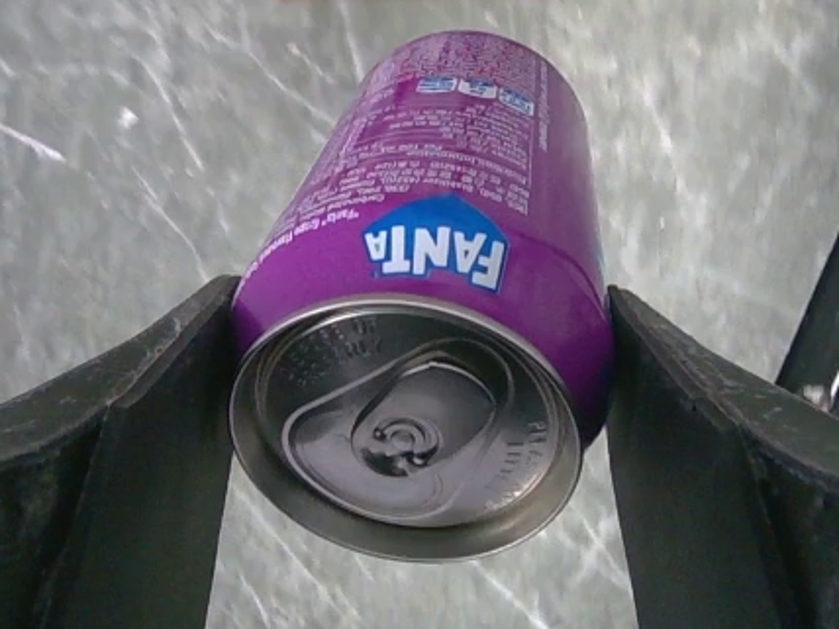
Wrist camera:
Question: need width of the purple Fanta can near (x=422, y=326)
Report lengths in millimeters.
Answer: Roughly 58 mm.

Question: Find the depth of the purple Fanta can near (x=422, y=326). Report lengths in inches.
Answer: Close to 4.2 in.

